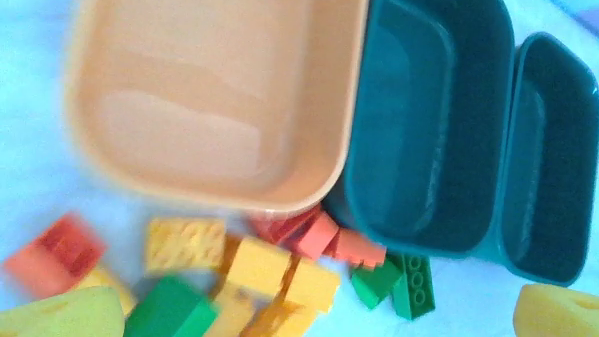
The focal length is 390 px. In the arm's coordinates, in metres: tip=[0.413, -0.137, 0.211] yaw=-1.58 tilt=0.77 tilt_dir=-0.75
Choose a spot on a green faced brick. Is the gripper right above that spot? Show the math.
Green faced brick: at (374, 284)
Where the gripper would land: (160, 238)
Gap right in the image ≈ 0.163 m
Gap up in the image ≈ -0.048 m
Image right, in the arm's axes = (cos(yaw), sin(yaw)) = (cos(-1.58), sin(-1.58)) = (-0.009, -1.000)
Image up, in the arm's axes = (-sin(yaw), cos(yaw)) = (1.000, -0.009)
Move = gap right × image right + gap up × image up = 0.163 × (-0.009, -1.000) + (-0.048) × (1.000, -0.009) = (-0.049, -0.163) m
Goal = tip + move = (0.413, -0.137) + (-0.049, -0.163) = (0.364, -0.300) m
Length of the move = √((-0.049)² + (-0.163)²) = 0.170 m
Lined up (within 0.02 m)? 0.170 ≥ 0.02, so no
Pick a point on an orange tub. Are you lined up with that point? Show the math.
Orange tub: at (214, 59)
Where the gripper would land: (160, 238)
Gap right in the image ≈ 0.036 m
Gap up in the image ≈ 0.121 m
Image right, in the arm's axes = (cos(yaw), sin(yaw)) = (cos(-1.58), sin(-1.58)) = (-0.009, -1.000)
Image up, in the arm's axes = (-sin(yaw), cos(yaw)) = (1.000, -0.009)
Move = gap right × image right + gap up × image up = 0.036 × (-0.009, -1.000) + 0.121 × (1.000, -0.009) = (0.121, -0.037) m
Goal = tip + move = (0.413, -0.137) + (0.121, -0.037) = (0.534, -0.174) m
Length of the move = √(0.121² + (-0.037)²) = 0.127 m
Lined up (within 0.02 m)? 0.127 ≥ 0.02, so no
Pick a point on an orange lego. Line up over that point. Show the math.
Orange lego: at (181, 244)
Where the gripper would land: (160, 238)
Gap right in the image ≈ 0.012 m
Gap up in the image ≈ -0.005 m
Image right, in the arm's axes = (cos(yaw), sin(yaw)) = (cos(-1.58), sin(-1.58)) = (-0.009, -1.000)
Image up, in the arm's axes = (-sin(yaw), cos(yaw)) = (1.000, -0.009)
Move = gap right × image right + gap up × image up = 0.012 × (-0.009, -1.000) + (-0.005) × (1.000, -0.009) = (-0.005, -0.012) m
Goal = tip + move = (0.413, -0.137) + (-0.005, -0.012) = (0.408, -0.149) m
Length of the move = √((-0.005)² + (-0.012)²) = 0.013 m
Lined up before moving (within 0.02 m)? 0.013 < 0.02, so yes
